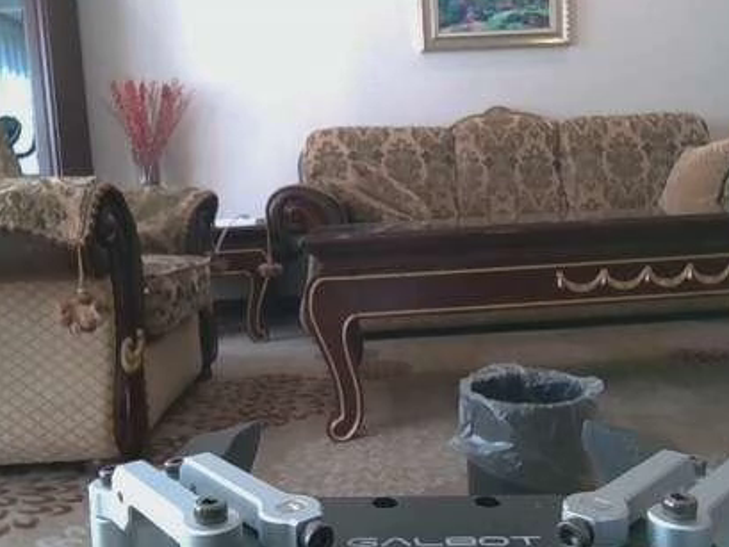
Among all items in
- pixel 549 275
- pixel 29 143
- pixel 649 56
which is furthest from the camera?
pixel 649 56

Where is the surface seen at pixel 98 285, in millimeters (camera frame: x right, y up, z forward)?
(-565, -27, 1506)

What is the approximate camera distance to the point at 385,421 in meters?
1.840

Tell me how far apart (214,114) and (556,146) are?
1.762 meters

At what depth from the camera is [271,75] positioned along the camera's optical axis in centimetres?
366.7

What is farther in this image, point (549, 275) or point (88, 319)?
point (549, 275)

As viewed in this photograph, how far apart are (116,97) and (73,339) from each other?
7.413 feet

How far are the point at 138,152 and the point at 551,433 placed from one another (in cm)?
295.1

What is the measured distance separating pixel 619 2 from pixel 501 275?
2632mm

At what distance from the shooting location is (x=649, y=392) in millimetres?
1936

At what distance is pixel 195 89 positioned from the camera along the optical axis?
367.0 cm

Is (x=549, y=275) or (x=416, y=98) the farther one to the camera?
(x=416, y=98)

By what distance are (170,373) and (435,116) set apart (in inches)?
89.52

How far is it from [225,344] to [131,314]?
1406 millimetres

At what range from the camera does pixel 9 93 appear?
3322mm

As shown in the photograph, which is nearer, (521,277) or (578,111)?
(521,277)

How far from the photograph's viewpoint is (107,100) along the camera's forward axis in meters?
3.669

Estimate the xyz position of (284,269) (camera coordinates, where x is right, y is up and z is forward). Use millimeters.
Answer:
(-359, 16, 3169)

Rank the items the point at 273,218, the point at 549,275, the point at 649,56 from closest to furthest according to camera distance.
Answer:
the point at 549,275, the point at 273,218, the point at 649,56

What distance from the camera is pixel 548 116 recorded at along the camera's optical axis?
3.698 meters

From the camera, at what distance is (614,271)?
1677 millimetres

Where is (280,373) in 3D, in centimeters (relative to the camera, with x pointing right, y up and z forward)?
(-28.9, -34.6, 243.8)

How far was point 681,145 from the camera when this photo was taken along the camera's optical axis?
3383 millimetres
